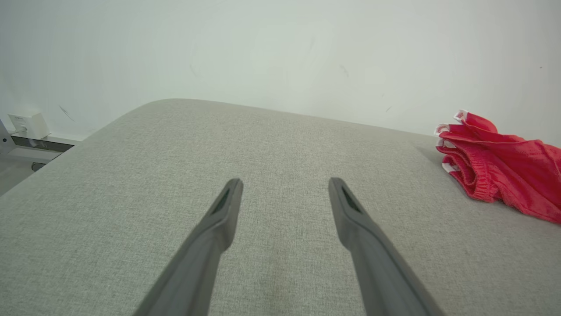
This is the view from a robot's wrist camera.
the surface at (488, 191) z distance from camera (cm)	26.2
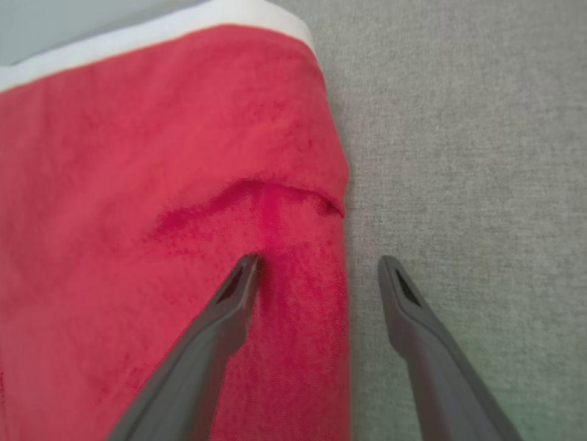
the surface at (413, 347) z distance from camera (cm)	7.3
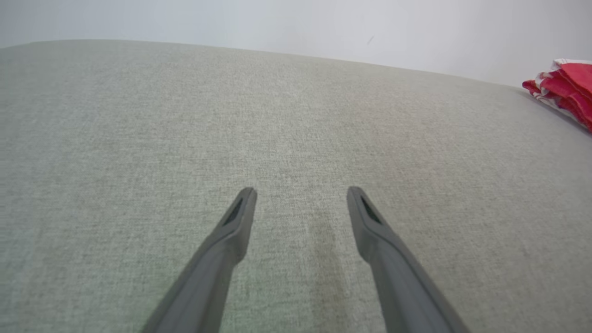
the surface at (280, 68) z distance from camera (cm)	26.2
